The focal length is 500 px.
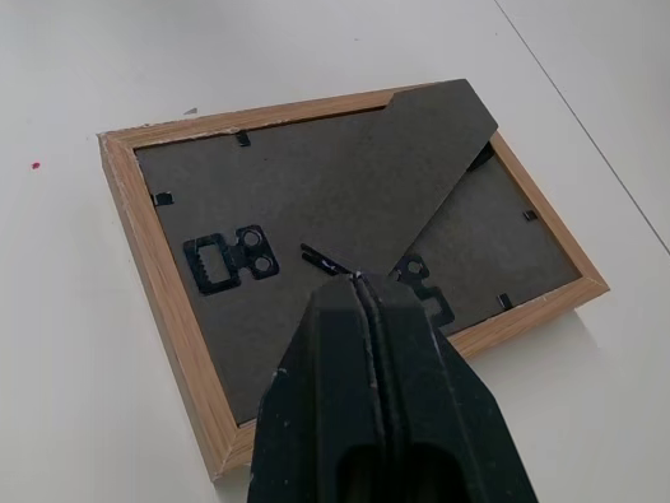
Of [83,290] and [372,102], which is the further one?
[372,102]

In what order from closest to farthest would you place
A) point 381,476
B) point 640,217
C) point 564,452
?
point 381,476, point 564,452, point 640,217

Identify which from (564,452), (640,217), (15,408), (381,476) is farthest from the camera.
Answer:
(640,217)

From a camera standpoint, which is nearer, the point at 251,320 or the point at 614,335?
the point at 251,320

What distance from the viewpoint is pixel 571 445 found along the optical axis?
0.197 m

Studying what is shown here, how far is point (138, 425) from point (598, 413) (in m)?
0.176

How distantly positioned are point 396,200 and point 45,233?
0.130 m

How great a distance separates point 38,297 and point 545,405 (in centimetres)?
18.9

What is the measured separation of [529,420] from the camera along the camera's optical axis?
195mm

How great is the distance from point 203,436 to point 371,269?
0.079 metres

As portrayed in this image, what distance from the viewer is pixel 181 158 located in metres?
0.179

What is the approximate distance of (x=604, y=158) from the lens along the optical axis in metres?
0.299

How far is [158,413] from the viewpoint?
15.2cm

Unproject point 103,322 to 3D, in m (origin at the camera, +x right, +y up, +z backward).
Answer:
(-0.075, -0.023, -0.160)

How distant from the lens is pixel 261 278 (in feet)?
0.547

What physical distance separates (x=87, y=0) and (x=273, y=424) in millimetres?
238

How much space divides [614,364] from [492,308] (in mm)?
72

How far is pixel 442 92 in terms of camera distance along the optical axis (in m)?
0.238

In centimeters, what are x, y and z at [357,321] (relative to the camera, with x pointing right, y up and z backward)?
(0.3, -1.0, -7.5)

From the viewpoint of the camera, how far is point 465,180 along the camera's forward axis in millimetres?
222

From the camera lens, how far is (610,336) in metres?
0.230

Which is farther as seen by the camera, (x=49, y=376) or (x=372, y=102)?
(x=372, y=102)

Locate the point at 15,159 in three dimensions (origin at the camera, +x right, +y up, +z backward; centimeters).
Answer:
(-11.8, 3.4, -17.7)
